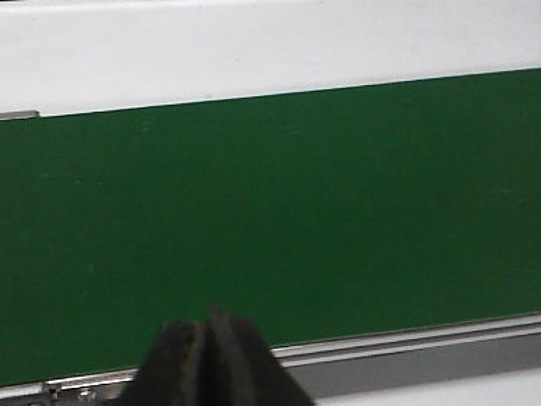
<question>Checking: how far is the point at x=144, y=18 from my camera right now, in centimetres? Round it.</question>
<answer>52 cm</answer>
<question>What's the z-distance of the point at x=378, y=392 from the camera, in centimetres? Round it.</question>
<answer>37 cm</answer>
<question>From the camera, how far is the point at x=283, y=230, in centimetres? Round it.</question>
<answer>34 cm</answer>
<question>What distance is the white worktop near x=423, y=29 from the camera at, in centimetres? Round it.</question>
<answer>54 cm</answer>
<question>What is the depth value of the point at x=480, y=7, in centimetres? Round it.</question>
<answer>57 cm</answer>
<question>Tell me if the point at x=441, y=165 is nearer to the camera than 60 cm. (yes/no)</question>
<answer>yes</answer>
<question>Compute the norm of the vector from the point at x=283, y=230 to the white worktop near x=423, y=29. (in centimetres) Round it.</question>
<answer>28 cm</answer>
